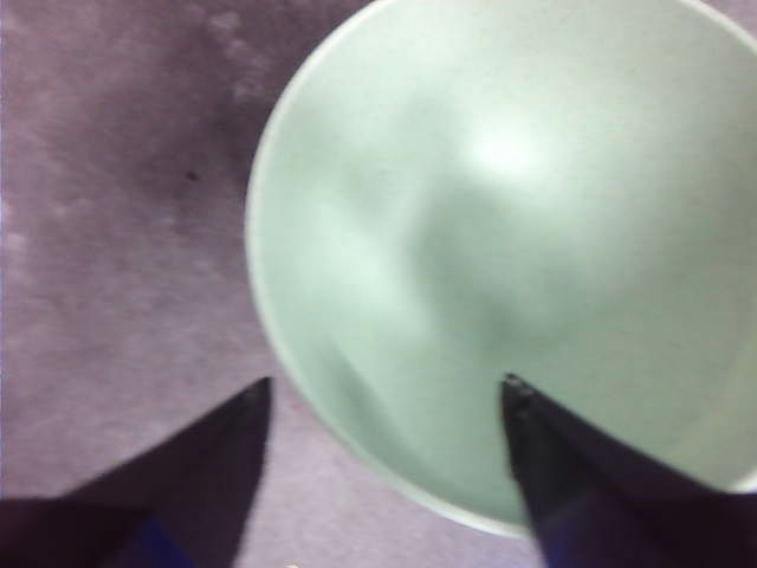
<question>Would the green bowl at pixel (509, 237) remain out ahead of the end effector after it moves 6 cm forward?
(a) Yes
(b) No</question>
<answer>a</answer>
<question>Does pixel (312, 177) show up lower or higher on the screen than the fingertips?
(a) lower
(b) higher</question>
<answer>b</answer>
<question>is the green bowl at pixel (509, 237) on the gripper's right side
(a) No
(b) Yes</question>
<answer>b</answer>
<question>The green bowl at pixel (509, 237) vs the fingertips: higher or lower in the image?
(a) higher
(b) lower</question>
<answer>a</answer>
